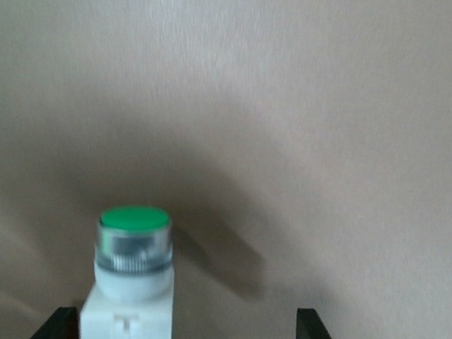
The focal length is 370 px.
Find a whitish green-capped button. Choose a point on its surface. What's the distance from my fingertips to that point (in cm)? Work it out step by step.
Where the fingertips would meet: pixel (188, 316), depth ≈ 16.4 cm
Whitish green-capped button: pixel (129, 303), depth ≈ 12.0 cm
Forward = object depth − fingertip depth = 12.0 − 16.4 = -4.4 cm
Right of the fingertips ≈ -1.6 cm
Down from the fingertips ≈ -2.1 cm
Straight-line distance = √(forward² + right² + down²) = √((-4.4)² + (-1.6)² + (-2.1)²) = 5.1 cm
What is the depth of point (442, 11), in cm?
14.0
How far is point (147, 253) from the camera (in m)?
0.120
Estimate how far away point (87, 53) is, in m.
0.135
